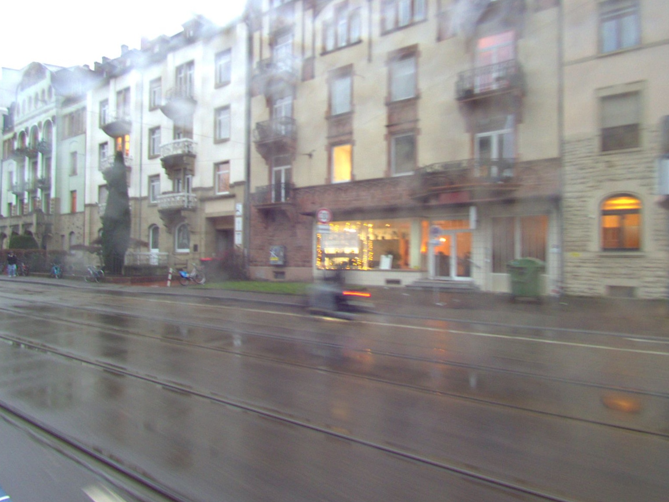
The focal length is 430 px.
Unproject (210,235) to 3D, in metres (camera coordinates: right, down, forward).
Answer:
(-8.12, -0.98, 27.95)

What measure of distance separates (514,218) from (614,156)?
151 inches

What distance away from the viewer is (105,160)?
33458 millimetres

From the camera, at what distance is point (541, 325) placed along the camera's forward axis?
11.3m

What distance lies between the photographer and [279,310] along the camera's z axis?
13702mm

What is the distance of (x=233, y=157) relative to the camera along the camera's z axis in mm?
26721

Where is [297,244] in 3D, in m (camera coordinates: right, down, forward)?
(-2.05, -0.37, 23.68)

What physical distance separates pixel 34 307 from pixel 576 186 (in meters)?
18.7

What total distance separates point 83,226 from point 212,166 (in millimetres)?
16822

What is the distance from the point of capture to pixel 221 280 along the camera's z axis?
23474 mm

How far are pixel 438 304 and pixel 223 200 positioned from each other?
55.1 feet

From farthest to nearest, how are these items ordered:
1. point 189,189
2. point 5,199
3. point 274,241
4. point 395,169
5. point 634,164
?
point 5,199
point 189,189
point 274,241
point 395,169
point 634,164

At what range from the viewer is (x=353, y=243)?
71.0ft

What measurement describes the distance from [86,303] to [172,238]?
51.7 feet

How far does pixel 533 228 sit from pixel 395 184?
6.19 metres

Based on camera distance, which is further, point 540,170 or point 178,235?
point 178,235

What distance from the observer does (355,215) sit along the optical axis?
852 inches

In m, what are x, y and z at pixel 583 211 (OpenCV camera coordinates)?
(9.04, -1.41, 16.36)

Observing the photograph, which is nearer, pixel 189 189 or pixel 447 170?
pixel 447 170

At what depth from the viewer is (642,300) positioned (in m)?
15.2

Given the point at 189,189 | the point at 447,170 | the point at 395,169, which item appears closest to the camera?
the point at 447,170

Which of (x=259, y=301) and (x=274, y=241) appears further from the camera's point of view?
(x=274, y=241)

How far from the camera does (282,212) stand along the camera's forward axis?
2430 centimetres
